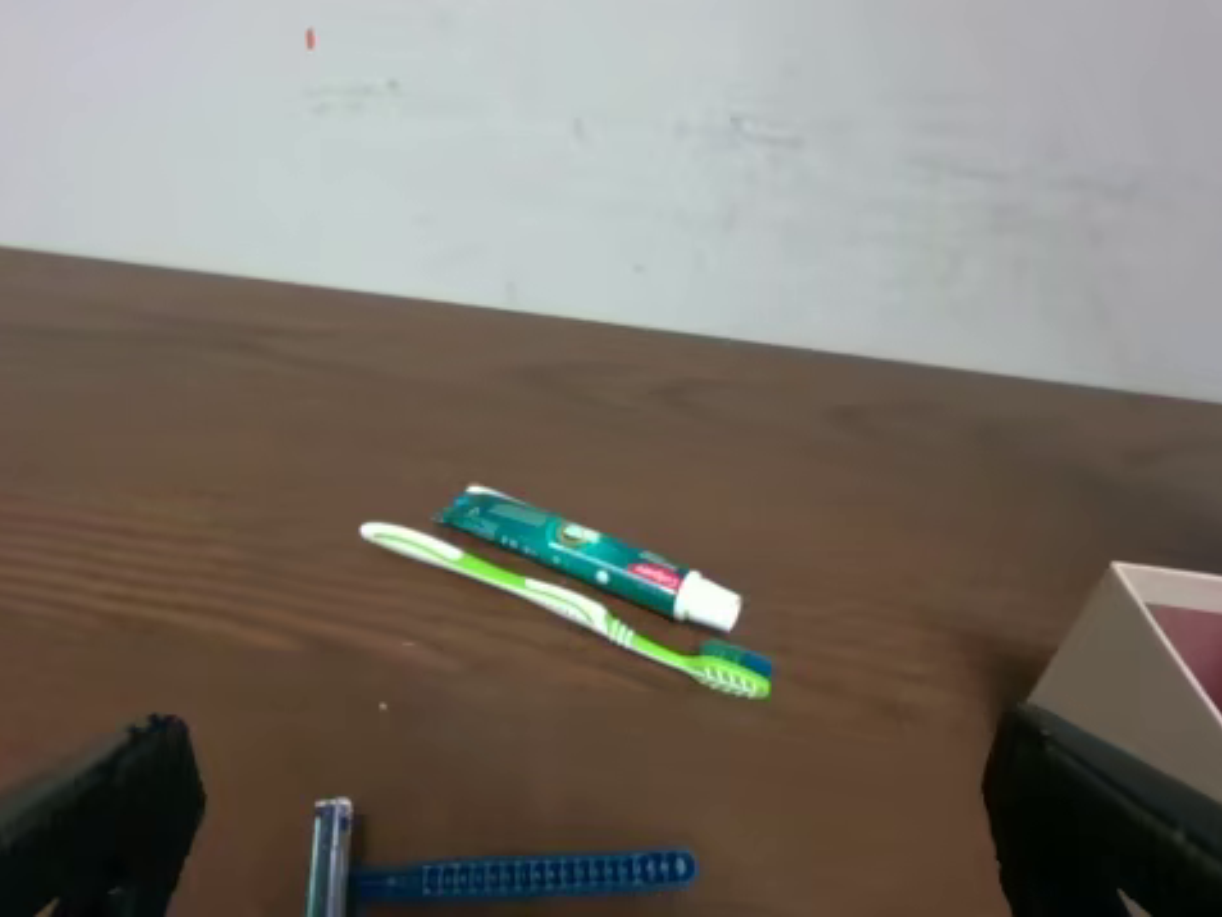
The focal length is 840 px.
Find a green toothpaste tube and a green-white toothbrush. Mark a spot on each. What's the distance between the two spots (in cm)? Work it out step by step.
Green toothpaste tube: at (631, 572), depth ≈ 35.1 cm
Green-white toothbrush: at (728, 669), depth ≈ 32.3 cm
Difference across the image ≈ 4.9 cm
Depth difference = 35.1 - 32.3 = 2.8 cm
Distance = √(difference across the image² + depth difference²) = √(4.9² + 2.8²) = 5.6 cm
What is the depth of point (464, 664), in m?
0.321
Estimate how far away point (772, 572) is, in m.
0.391
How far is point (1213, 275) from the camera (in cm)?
57.1
